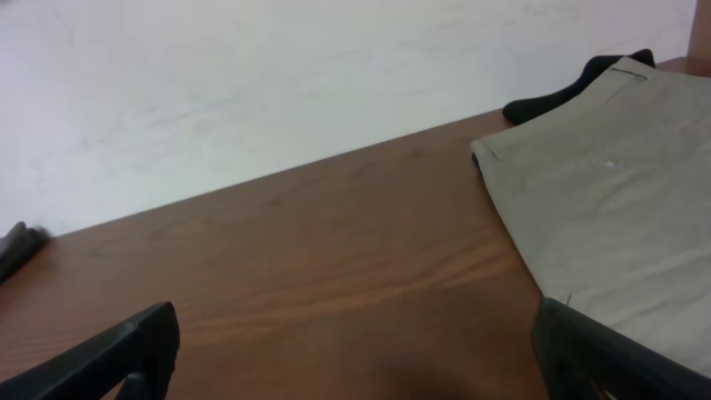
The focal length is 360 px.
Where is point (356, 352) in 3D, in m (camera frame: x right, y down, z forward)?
(0.003, 0.121, 0.282)

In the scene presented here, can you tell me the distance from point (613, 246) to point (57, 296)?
2.100 ft

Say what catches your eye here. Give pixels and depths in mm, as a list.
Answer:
- beige shorts (622, 200): 285 mm

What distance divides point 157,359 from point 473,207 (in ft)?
1.182

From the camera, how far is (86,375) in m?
0.065

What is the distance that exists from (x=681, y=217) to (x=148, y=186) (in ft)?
2.301

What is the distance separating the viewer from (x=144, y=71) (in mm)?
535

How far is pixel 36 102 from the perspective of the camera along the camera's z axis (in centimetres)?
55.0

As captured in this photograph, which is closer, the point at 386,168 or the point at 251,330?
the point at 251,330

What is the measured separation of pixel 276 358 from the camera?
0.978ft

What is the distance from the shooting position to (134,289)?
0.444m

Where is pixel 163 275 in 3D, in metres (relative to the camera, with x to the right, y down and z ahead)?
(-0.239, 0.097, 0.455)

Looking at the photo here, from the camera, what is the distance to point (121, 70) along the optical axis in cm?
53.2

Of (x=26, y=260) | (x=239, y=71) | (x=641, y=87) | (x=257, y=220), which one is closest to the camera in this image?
(x=641, y=87)

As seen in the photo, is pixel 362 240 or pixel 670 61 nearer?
pixel 362 240

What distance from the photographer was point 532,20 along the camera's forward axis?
0.534 metres

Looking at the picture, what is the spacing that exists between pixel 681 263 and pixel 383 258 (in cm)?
22.7

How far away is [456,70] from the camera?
0.562 metres
